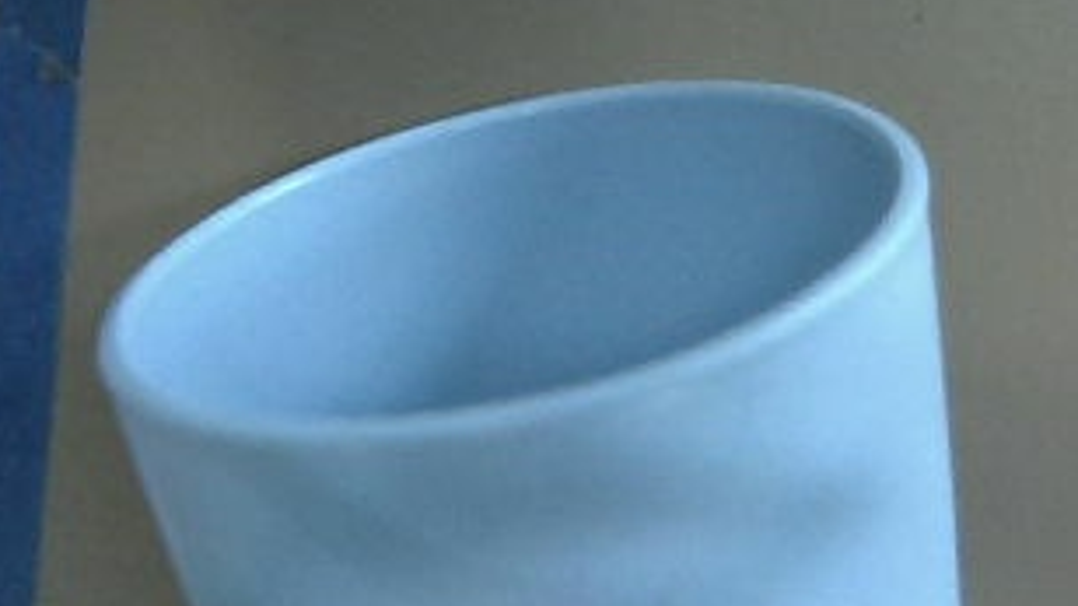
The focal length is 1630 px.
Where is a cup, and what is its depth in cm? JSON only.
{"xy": [593, 541], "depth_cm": 13.2}
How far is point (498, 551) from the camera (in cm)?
13.2
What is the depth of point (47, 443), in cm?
18.6
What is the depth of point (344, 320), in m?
0.181
